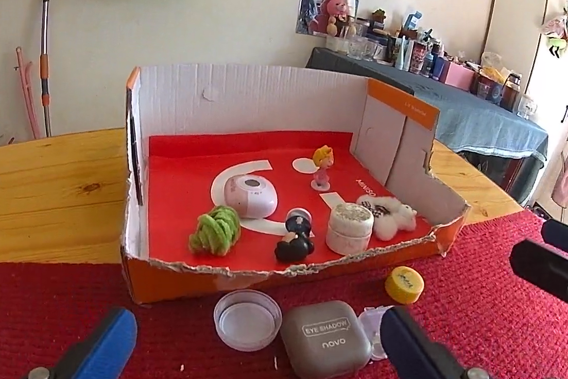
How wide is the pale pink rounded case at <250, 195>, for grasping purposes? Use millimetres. The pale pink rounded case at <250, 195>: about 45 millimetres.
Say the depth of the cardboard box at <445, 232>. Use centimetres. Estimated at 22.0 centimetres.
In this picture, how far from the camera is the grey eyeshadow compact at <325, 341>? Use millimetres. Roughly 167 millimetres from the viewpoint.
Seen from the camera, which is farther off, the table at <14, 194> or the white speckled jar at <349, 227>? My answer is the table.
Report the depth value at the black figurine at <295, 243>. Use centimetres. Depth: 22.0 centimetres.
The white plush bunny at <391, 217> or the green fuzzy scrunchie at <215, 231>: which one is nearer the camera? The green fuzzy scrunchie, it seems.
